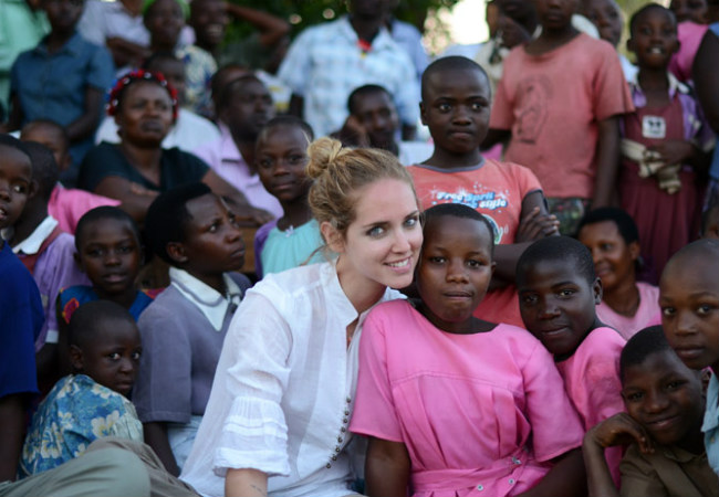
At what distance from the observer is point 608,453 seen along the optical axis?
3.09 metres

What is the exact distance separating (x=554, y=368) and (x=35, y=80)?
4204mm

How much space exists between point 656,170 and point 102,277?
2.74m

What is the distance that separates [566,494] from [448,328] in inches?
24.4

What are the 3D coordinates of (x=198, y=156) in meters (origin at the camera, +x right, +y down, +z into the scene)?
(-0.91, -0.52, 5.55)

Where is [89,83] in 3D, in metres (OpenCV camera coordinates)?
(-1.68, -1.03, 6.11)

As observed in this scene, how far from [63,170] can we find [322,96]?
74.4 inches

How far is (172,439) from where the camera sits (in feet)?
11.8

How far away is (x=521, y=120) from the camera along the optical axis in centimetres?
489

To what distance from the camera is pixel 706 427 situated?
2738mm

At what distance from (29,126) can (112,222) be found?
133 centimetres

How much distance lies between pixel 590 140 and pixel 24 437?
9.75ft

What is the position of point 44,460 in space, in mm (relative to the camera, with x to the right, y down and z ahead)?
(-1128, 759, 3521)

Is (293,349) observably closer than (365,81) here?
Yes

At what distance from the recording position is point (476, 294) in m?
3.07

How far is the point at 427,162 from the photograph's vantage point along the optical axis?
374cm

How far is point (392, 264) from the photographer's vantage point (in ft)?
9.95

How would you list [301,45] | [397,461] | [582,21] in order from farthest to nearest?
1. [301,45]
2. [582,21]
3. [397,461]

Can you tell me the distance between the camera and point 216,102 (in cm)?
652

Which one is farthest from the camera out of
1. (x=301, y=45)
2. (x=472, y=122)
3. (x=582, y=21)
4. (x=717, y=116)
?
(x=301, y=45)

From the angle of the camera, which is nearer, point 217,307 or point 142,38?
point 217,307

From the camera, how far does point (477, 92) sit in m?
3.60

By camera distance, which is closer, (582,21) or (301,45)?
(582,21)
